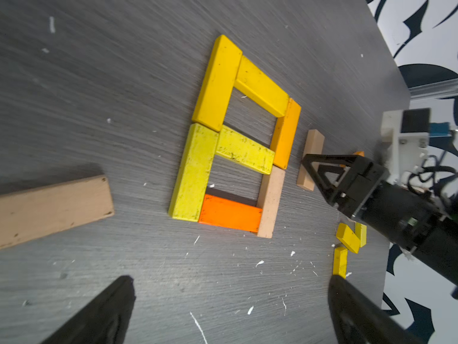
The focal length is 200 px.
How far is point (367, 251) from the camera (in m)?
0.527
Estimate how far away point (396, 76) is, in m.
0.596
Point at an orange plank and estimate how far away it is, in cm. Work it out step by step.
Pixel: (230, 215)
Edges: (227, 227), (234, 201)
Apparent size = √((234 - 227)² + (227 - 201)²) = 27 px
Physical size ≈ 2.9 cm
Distance from the camera = focal length · physical size / apparent size = 200 · 2.9 / 27 = 21.5 cm
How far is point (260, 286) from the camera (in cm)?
28.7
